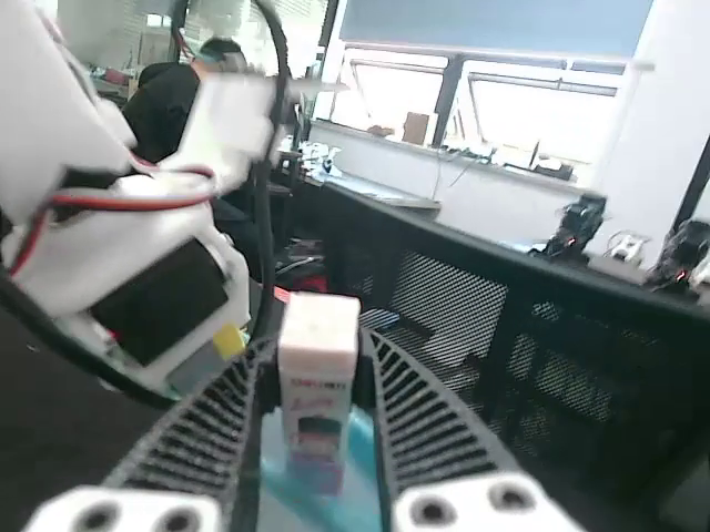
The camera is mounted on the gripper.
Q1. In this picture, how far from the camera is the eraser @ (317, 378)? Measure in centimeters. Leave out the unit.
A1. 12.1

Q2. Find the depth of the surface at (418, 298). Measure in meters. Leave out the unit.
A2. 0.600

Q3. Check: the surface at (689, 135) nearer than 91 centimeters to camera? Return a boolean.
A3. false

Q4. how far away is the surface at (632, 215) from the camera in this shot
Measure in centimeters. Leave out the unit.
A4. 210.9

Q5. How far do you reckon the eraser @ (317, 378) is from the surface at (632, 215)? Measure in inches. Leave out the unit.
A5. 91.7

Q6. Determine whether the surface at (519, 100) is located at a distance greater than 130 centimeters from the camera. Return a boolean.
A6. true

